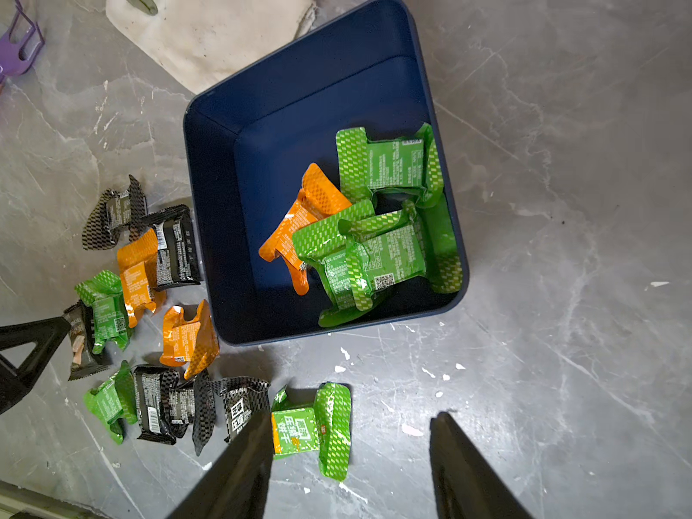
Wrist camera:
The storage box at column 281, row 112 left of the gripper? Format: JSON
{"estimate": true}

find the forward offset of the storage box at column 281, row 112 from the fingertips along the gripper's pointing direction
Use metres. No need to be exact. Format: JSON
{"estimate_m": 0.23}

